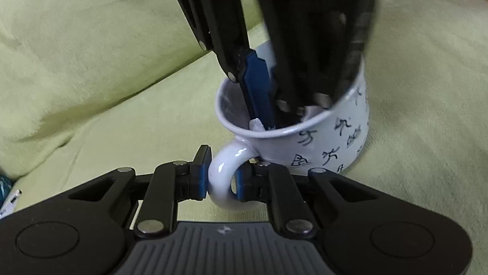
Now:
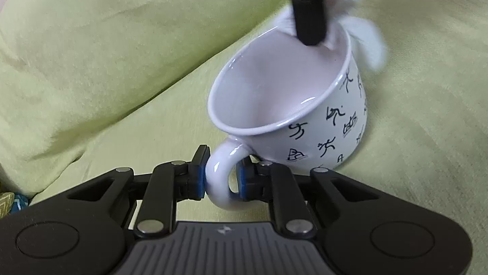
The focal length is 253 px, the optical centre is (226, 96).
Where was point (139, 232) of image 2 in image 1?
on the gripper
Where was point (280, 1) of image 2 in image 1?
out of view
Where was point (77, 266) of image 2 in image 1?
on the gripper
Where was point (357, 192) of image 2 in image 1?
on the gripper
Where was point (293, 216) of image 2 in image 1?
on the gripper
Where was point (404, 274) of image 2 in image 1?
on the gripper
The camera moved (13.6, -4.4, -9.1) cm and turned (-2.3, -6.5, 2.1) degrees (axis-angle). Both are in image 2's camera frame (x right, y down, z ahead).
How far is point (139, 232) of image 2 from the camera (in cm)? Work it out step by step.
Same point in image 1: it moves with the camera, so can't triangulate
Depth by eye ~ 5.8 cm
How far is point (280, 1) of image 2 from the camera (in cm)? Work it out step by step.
Same point in image 1: out of view, so can't triangulate
Depth by eye ~ 47.9 cm
